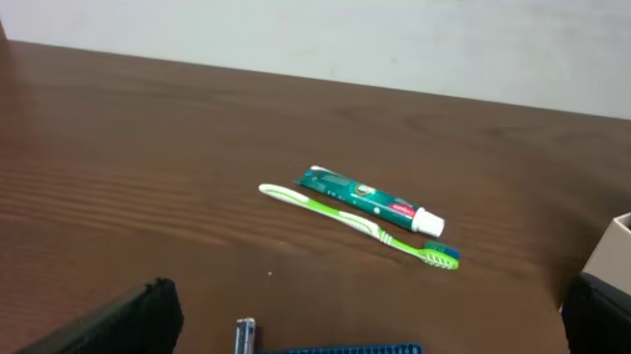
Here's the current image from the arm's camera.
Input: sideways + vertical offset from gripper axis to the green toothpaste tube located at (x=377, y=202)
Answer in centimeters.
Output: Right 1.3 cm / down 12.4 cm.
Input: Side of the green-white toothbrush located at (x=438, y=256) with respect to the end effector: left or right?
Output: Right.
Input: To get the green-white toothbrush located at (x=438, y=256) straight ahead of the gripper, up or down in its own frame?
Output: Down.
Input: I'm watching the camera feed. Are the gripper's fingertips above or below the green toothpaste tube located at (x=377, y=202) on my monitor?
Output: Below.
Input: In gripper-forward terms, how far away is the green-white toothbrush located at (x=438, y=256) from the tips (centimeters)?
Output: 18.4 cm.
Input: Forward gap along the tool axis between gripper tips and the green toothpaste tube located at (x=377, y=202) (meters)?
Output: 0.231 m.
